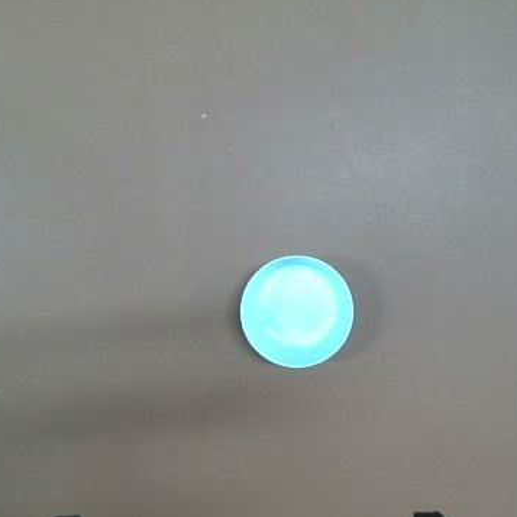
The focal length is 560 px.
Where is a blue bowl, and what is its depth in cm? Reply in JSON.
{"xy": [297, 301], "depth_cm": 62.9}
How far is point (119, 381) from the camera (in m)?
0.658
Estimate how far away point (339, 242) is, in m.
0.621
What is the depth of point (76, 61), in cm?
59.7
